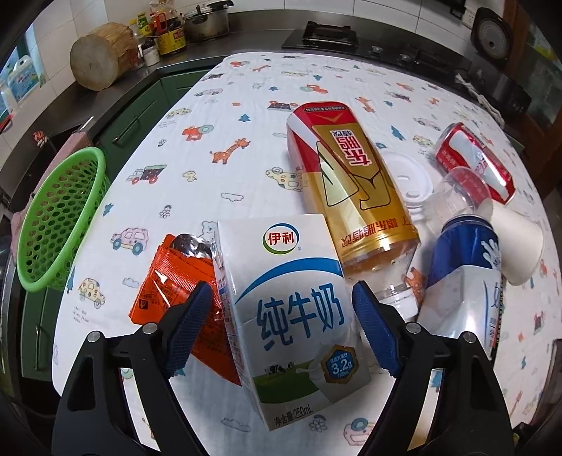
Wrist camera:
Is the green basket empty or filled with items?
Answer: The green basket appears to be empty.
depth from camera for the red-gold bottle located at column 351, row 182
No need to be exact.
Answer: The camera is 5 inches from the red-gold bottle located at column 351, row 182.
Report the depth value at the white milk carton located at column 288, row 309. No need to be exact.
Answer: I'd say 4 inches.
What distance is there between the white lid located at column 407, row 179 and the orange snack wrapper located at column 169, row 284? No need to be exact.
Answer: Somewhere around 9 inches.
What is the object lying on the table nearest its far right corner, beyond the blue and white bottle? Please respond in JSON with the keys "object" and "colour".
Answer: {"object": "can", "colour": "red and silver"}
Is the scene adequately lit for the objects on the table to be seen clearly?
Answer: Yes, the scene is brightly and evenly lit, so the objects on the table are clearly visible.
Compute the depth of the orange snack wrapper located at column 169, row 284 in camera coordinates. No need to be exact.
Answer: Around 5 inches.
